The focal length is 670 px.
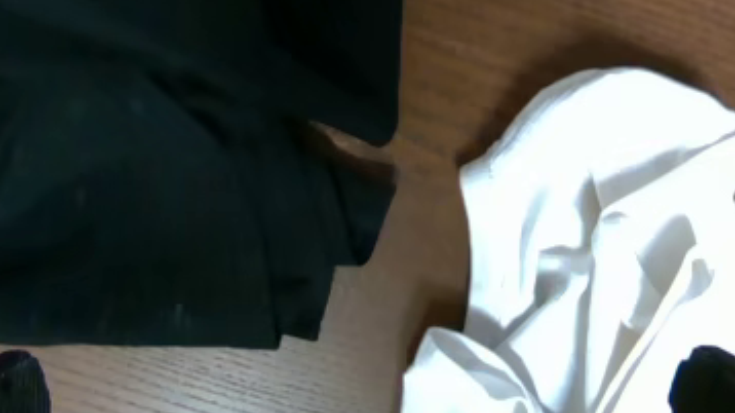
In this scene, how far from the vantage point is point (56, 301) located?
274mm

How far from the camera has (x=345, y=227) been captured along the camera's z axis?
0.287 meters

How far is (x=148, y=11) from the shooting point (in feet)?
0.811

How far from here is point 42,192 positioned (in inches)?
10.76

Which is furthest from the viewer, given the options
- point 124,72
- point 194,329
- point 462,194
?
point 462,194

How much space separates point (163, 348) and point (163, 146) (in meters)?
0.096

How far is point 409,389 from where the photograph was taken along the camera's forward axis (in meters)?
0.299

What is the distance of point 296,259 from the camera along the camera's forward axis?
11.18 inches

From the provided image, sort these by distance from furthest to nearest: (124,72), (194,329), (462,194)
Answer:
(462,194) > (194,329) > (124,72)

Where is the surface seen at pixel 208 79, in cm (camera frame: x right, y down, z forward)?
(-6.3, -5.0, 26.0)

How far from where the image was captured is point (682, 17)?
32.2 cm

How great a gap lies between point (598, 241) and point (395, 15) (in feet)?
0.447

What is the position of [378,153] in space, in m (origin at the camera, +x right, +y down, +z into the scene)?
(0.005, -0.025, 0.311)

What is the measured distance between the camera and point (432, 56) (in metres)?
0.313

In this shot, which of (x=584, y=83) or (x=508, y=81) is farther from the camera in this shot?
(x=508, y=81)

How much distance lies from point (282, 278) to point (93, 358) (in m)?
0.096

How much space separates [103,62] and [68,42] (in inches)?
0.57

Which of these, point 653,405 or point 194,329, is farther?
point 653,405

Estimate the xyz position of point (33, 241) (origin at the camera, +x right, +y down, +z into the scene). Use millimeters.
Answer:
(-141, 15, 283)

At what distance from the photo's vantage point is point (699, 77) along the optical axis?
32.3cm

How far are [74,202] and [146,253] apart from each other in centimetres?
3.7

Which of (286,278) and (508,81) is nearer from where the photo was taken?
(286,278)

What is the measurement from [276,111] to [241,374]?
121 millimetres
